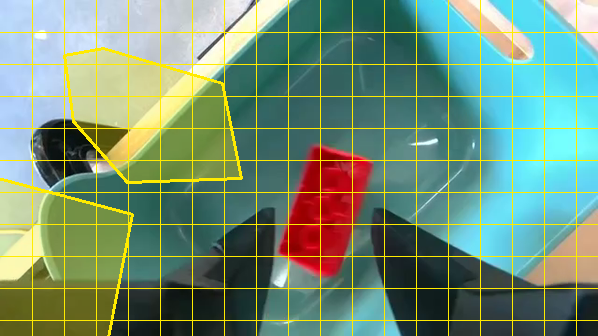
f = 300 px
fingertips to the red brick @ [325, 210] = 2.9cm
